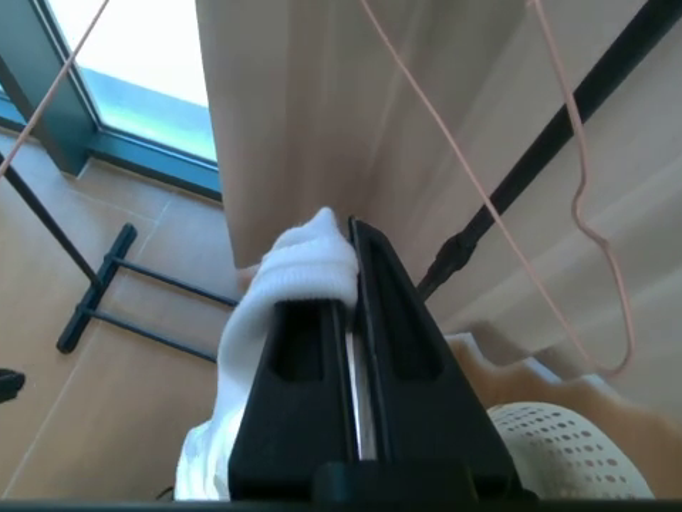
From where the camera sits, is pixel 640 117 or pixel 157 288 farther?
pixel 157 288

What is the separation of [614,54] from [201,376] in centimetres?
120.6

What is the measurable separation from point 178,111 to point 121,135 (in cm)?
29.8

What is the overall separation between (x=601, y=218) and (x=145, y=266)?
117.2cm

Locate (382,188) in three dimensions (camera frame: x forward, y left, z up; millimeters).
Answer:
(889, -79, 128)

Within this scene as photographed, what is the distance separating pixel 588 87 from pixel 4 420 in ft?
4.708

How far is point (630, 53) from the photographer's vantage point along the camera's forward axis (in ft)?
0.921

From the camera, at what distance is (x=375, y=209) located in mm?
957

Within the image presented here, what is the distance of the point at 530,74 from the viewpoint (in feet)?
1.815

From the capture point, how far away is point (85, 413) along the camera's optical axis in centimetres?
117.4

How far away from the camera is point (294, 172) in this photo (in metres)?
0.919

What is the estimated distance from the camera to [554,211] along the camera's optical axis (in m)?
0.750

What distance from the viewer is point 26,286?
4.208ft

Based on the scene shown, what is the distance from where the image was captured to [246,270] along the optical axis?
1.393 metres

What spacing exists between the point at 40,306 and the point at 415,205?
3.652 feet

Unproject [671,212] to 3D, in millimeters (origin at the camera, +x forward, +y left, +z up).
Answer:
(686, -468, 62)

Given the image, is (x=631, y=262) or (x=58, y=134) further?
(x=58, y=134)

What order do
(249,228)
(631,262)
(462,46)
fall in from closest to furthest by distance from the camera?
(462,46), (631,262), (249,228)

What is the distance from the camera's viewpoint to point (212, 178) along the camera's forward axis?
1.442m

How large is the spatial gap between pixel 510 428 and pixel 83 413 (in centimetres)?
111.4

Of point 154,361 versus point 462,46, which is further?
point 154,361

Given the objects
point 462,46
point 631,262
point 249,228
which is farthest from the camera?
point 249,228

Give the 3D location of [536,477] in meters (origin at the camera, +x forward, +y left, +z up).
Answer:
(1.237, -0.508, -0.577)
